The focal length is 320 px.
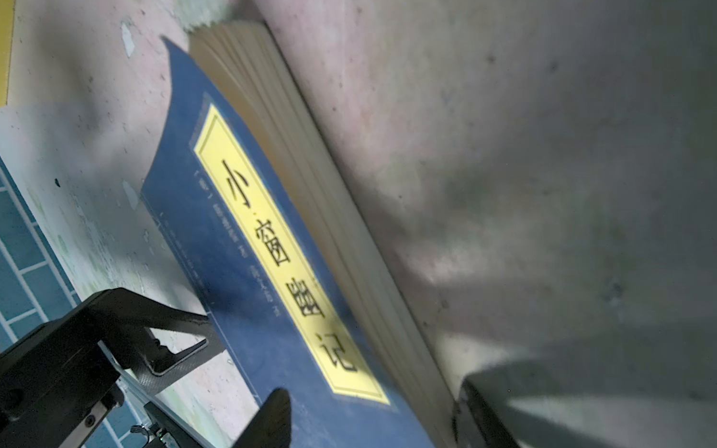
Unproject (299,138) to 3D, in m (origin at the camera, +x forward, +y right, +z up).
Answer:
(0.083, -0.015, 0.021)

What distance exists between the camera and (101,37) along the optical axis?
149 mm

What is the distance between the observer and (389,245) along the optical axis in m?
0.09

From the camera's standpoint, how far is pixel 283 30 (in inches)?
3.30

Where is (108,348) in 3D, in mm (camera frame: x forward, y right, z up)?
(179, -135, -62)

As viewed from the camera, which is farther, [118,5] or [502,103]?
[118,5]

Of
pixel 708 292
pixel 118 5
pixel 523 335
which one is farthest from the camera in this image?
pixel 118 5

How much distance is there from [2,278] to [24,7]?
53.9cm

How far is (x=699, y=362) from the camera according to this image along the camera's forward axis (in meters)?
0.06

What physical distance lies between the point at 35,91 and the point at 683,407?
37.7 cm

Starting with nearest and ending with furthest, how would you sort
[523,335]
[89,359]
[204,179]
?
[523,335] → [204,179] → [89,359]

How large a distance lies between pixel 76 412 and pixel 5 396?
0.04 m

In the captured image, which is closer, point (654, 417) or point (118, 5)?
point (654, 417)

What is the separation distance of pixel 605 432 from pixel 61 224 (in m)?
0.52

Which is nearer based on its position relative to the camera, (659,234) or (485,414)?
(659,234)

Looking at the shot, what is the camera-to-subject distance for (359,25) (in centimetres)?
7.1

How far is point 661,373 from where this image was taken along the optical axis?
6.0cm

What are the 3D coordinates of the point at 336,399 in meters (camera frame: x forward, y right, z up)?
(0.106, -0.007, -0.053)

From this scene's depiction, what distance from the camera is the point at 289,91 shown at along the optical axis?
3.37 inches

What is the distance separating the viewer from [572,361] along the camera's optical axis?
7.0 cm

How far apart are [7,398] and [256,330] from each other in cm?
10.6

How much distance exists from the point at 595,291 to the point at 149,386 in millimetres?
218

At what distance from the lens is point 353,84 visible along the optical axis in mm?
77
